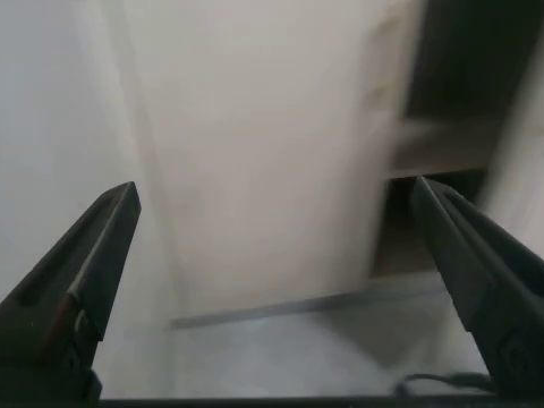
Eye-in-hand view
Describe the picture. A blurry view between two dark gripper fingers shows a large pale upright panel, dark openings to its right and a dark cable-like thing near the bottom.
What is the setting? It looks like an indoor space with pale walls and a light grey floor.
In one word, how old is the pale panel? Unknown
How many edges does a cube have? A cube has twelve edges.
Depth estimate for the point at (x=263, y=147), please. 57.6 cm
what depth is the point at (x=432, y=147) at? 65.4 cm
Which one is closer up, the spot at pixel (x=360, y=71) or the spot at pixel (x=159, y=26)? The spot at pixel (x=159, y=26)
